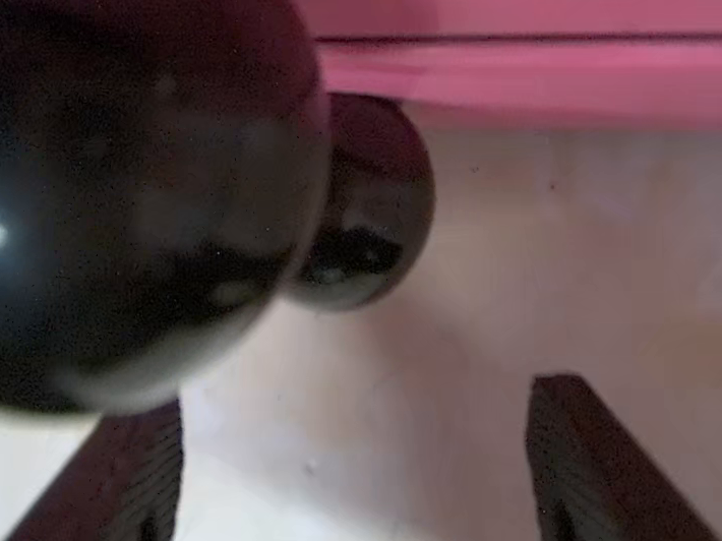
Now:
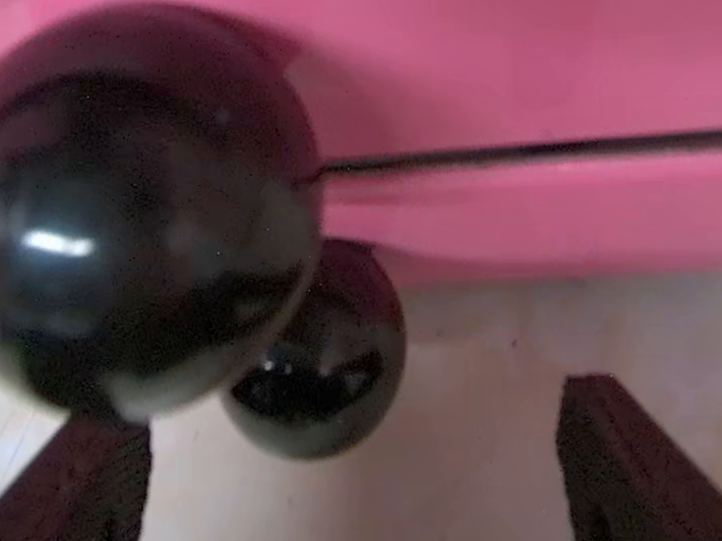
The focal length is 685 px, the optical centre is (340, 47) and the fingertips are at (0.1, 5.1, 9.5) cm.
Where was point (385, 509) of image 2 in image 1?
[418, 335]
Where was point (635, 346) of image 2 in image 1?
[686, 195]
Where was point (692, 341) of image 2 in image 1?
out of view
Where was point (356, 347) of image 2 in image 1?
[380, 211]
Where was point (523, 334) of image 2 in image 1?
[563, 177]
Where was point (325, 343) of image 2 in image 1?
[348, 204]
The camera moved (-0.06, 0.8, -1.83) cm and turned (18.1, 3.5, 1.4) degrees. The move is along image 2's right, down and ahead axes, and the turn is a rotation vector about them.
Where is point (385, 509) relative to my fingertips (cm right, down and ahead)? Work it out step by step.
Match in image 1: (418, 335)
Lens distortion: small
Corrected for the turn = (418, 335) rotated by (-18.1, -3.5, -1.4) degrees = (399, 635)
Parallax in y = 635 - 509 = 126 px
Pixels from centre = 635 - 47 = 588 px
Depth = (focal length * move down - pixels from centre * move ahead) / parallax = (685 * 0.8 - 588 * (-1.83)) / 126 = (548 - (-1076.04)) / 126 = 1624.04 / 126 = 12.9 cm
Right of the camera ≈ 0.8 cm
Down from the camera ≈ 8.1 cm
From the fingertips = (right, down, depth) - fingertips = (0.8, 8.1, 12.9) - (0.1, 5.1, 9.5) = (0.7, 3.0, 3.4) cm
Would closing now pinch that exact spot? no
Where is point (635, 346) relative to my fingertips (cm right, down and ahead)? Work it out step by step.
Match in image 1: (686, 195)
Lens distortion: small, but non-square pixels can throw off triangulation
Depth by eye ≈ 13.0 cm
Right of the camera ≈ 5.6 cm
Down from the camera ≈ 5.3 cm
From the fingertips = (right, down, depth) - fingertips = (5.6, 5.3, 13.0) - (0.1, 5.1, 9.5) = (5.5, 0.2, 3.5) cm
Would closing now pinch that exact spot? no
